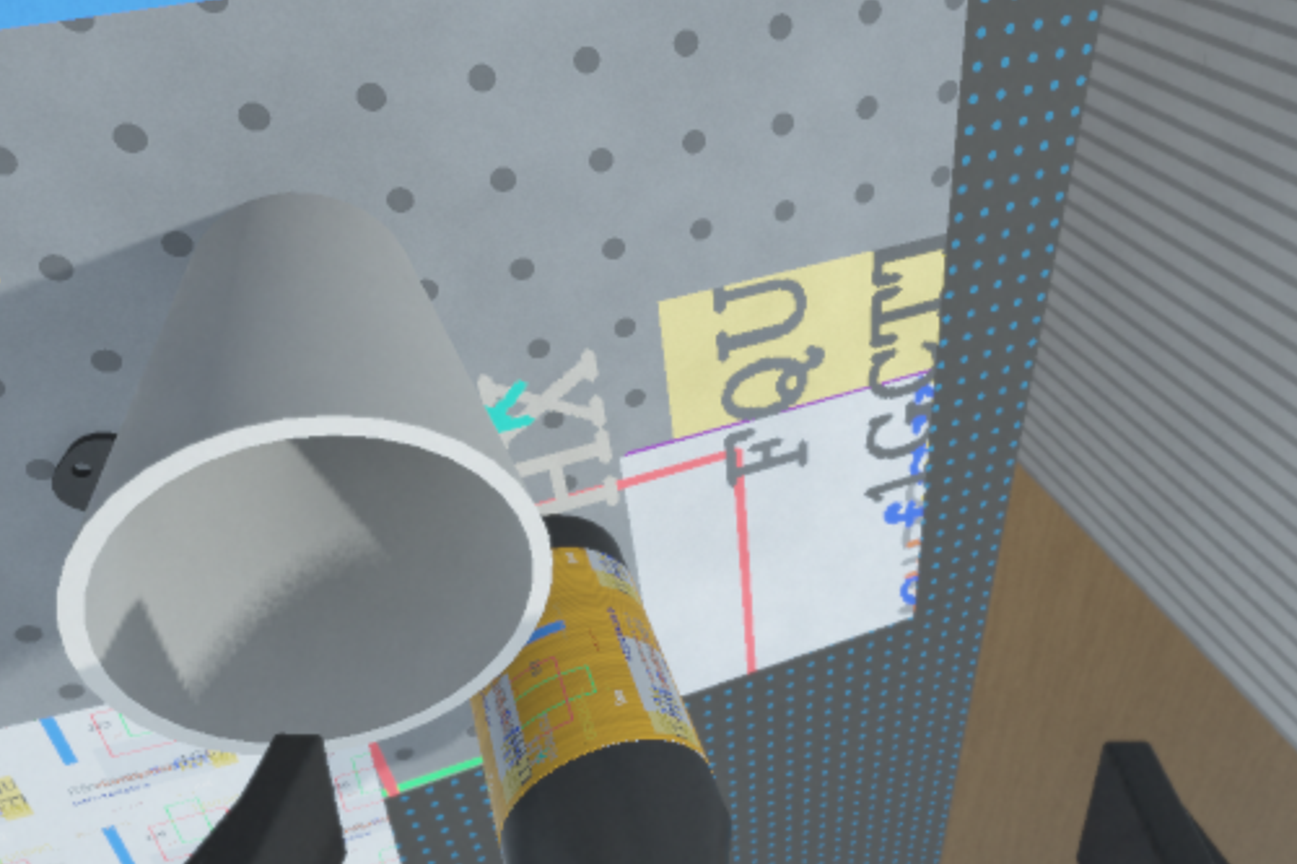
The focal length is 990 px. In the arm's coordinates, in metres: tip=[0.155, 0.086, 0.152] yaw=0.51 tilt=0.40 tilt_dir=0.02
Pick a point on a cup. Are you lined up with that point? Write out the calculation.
Cup: pixel (304, 530)
Going straight down, the gripper lands at: (501, 271)
Gap right in the image: about -0.051 m
Gap up in the image: about -0.022 m
Image right, in the arm's axes = (cos(yaw), sin(yaw)) = (cos(0.51), sin(0.51)) = (0.873, 0.488)
Image up, in the arm's axes = (-sin(yaw), cos(yaw)) = (-0.488, 0.873)
Move = gap right * image right + gap up * image up = -0.051 * (0.873, 0.488) + (-0.022) * (-0.488, 0.873) = (-0.034, -0.044) m
Goal = tip + move = (0.155, 0.086) + (-0.034, -0.044) = (0.121, 0.042) m
Length of the move = sqrt((-0.034)^2 + (-0.044)^2) = 0.056 m
Lined up (within 0.02 m)? 0.056 >= 0.02, so no
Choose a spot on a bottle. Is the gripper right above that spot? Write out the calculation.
Bottle: pixel (613, 810)
Going straight down, the gripper lands at: (501, 271)
Gap right in the image: about -0.003 m
Gap up in the image: about -0.079 m
Image right, in the arm's axes = (cos(yaw), sin(yaw)) = (cos(0.51), sin(0.51)) = (0.873, 0.488)
Image up, in the arm's axes = (-sin(yaw), cos(yaw)) = (-0.488, 0.873)
Move = gap right * image right + gap up * image up = -0.003 * (0.873, 0.488) + (-0.079) * (-0.488, 0.873) = (0.036, -0.070) m
Goal = tip + move = (0.155, 0.086) + (0.036, -0.070) = (0.191, 0.016) m
Length of the move = sqrt(0.036^2 + (-0.070)^2) = 0.079 m
Lined up (within 0.02 m)? 0.079 >= 0.02, so no
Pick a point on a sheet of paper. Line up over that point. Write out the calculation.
Sheet of paper: pixel (92, 852)
Going straight down, the gripper lands at: (501, 271)
Gap right in the image: about -0.142 m
Gap up in the image: about -0.169 m
Image right, in the arm's axes = (cos(yaw), sin(yaw)) = (cos(0.51), sin(0.51)) = (0.873, 0.488)
Image up, in the arm's axes = (-sin(yaw), cos(yaw)) = (-0.488, 0.873)
Move = gap right * image right + gap up * image up = -0.142 * (0.873, 0.488) + (-0.169) * (-0.488, 0.873) = (-0.041, -0.217) m
Goal = tip + move = (0.155, 0.086) + (-0.041, -0.217) = (0.114, -0.131) m
Length of the move = sqrt((-0.041)^2 + (-0.217)^2) = 0.221 m
Lined up to begin with (within 0.02 m)? 0.221 >= 0.02, so no
